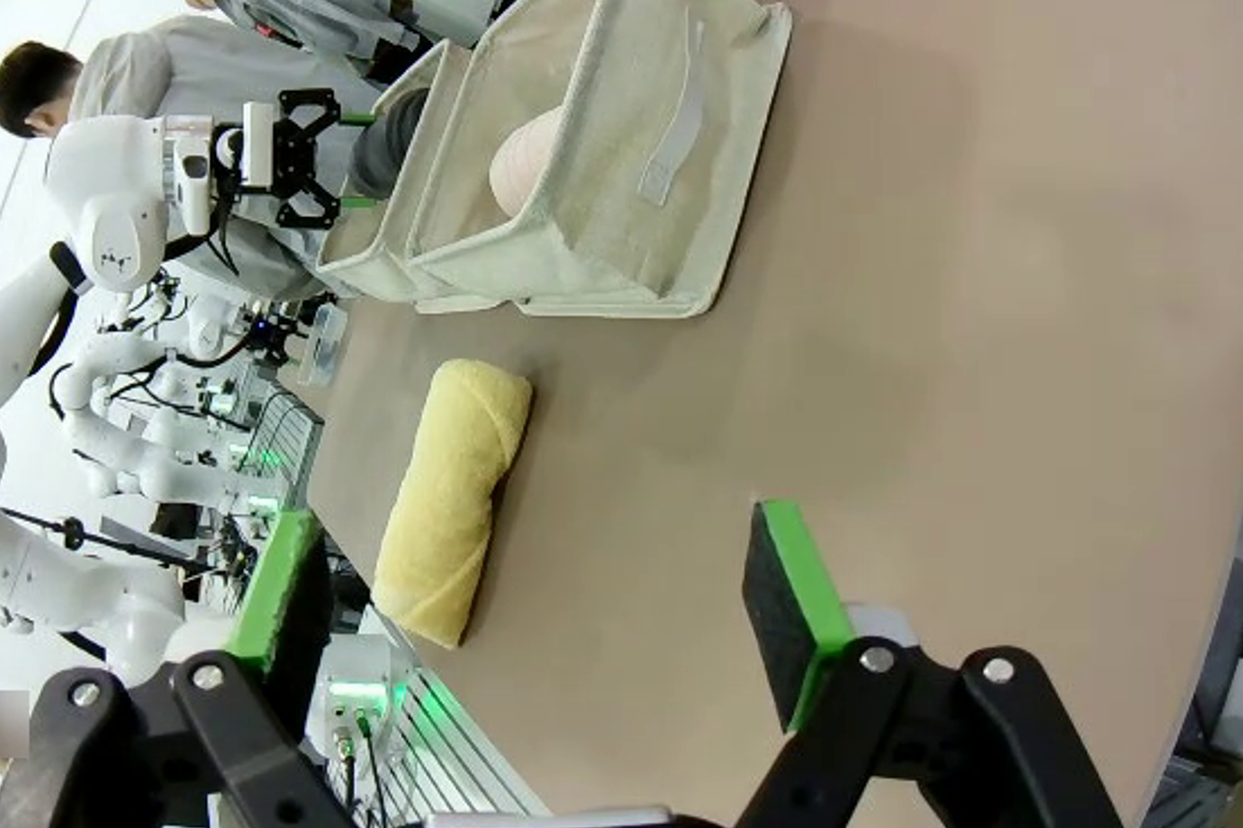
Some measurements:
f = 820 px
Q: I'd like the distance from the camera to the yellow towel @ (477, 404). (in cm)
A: ~60.7 cm
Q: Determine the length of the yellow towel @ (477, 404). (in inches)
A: ~8.3 in
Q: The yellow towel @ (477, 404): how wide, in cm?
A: ~7.1 cm
